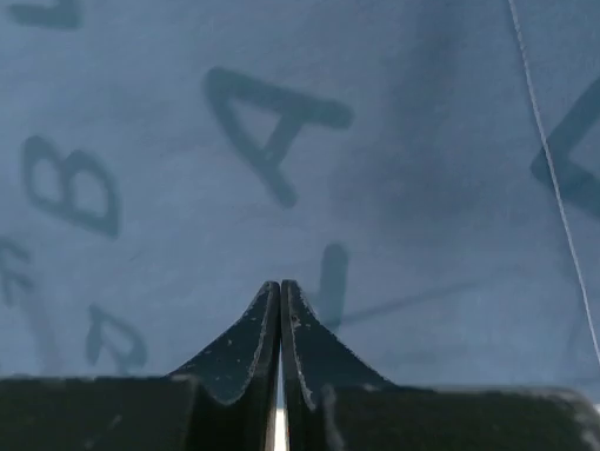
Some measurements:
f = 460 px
Input: depth from camera for the point at x=318, y=44
A rough figure will do. Spell it out.
Output: fifteen centimetres
Input: How far is the point at x=217, y=58 located from the point at x=532, y=19? A rough figure will do. Spell it out.
Output: ten centimetres
Input: Tell me how far into the scene the point at x=391, y=355 sits, measured from the camera. A rough figure will do. Spell it out.
Output: twenty centimetres
Input: In this picture, how far from the camera is the point at x=86, y=199? A rough figure will do. Spell it out.
Output: twenty-three centimetres
Input: I'd like the distance from the camera to the point at x=458, y=174. A rough figure will do. Spell it out.
Output: sixteen centimetres
